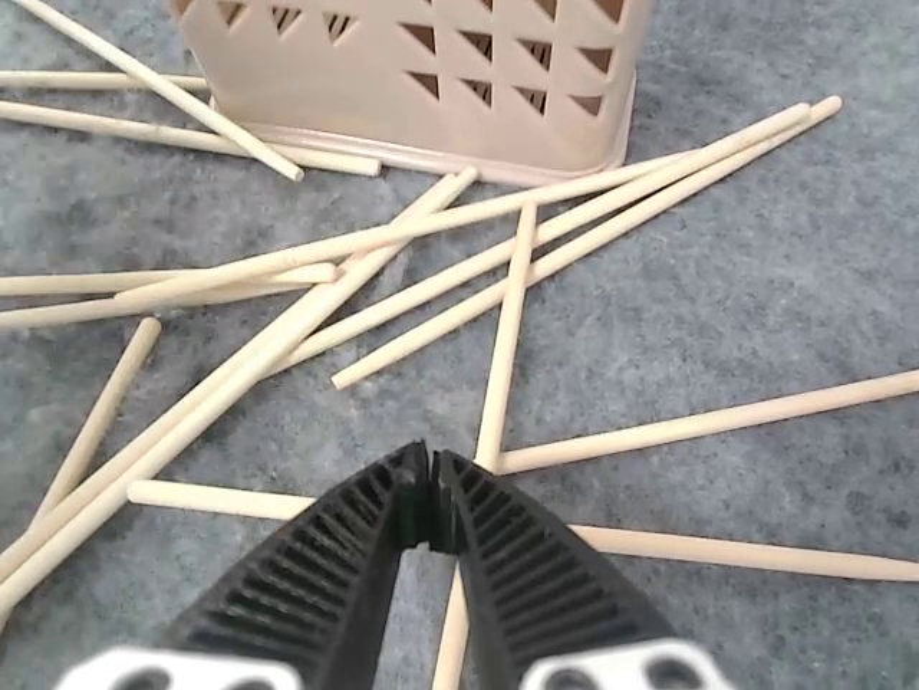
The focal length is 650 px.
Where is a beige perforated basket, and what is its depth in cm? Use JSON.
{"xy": [514, 89], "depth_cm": 18.5}
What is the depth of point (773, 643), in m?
0.153
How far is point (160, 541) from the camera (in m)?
0.166
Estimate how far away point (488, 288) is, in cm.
19.4
